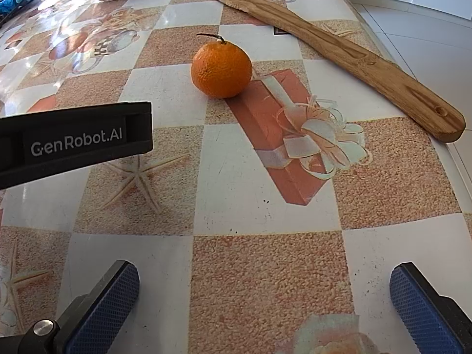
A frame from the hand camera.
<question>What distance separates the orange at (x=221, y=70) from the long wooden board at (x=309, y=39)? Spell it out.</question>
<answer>Nine centimetres.</answer>
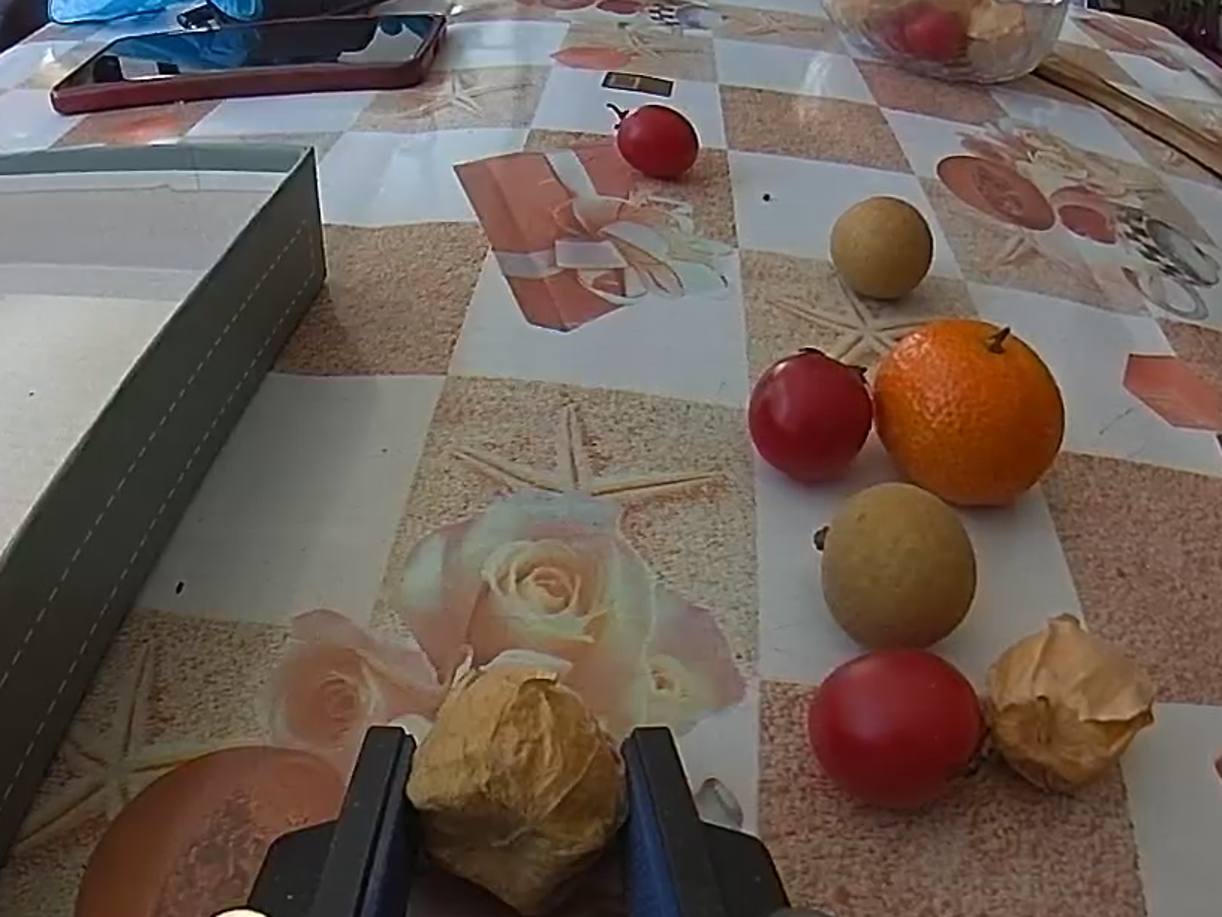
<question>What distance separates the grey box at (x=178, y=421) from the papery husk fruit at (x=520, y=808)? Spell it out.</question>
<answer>Ten centimetres.</answer>
